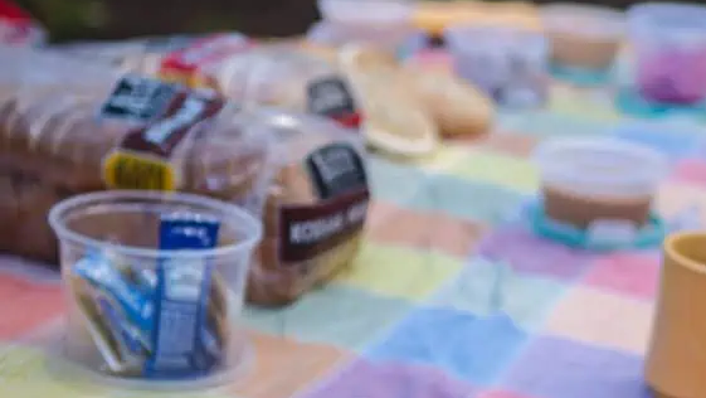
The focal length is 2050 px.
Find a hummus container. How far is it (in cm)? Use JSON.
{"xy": [598, 180], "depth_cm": 142.6}
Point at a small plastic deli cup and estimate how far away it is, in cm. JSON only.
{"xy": [154, 286], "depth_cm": 114.9}
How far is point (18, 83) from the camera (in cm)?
130.0
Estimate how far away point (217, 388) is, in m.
1.17
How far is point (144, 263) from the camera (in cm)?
115.2
